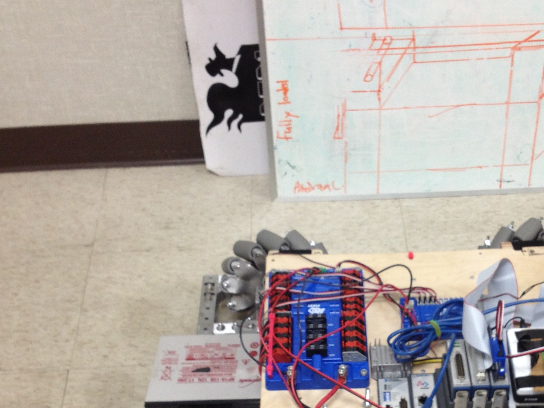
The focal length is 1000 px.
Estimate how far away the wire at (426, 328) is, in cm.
136.5
